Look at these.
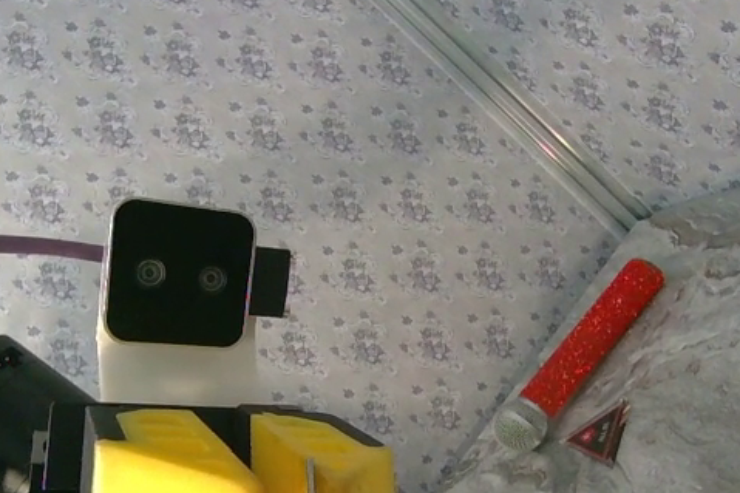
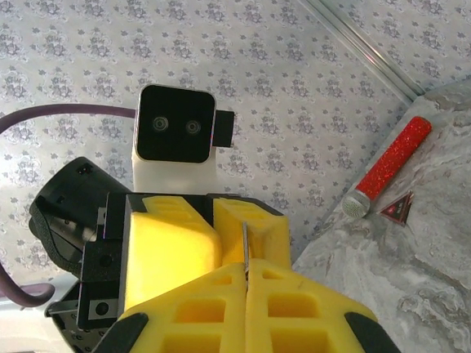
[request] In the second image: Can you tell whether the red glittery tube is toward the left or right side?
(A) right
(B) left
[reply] A
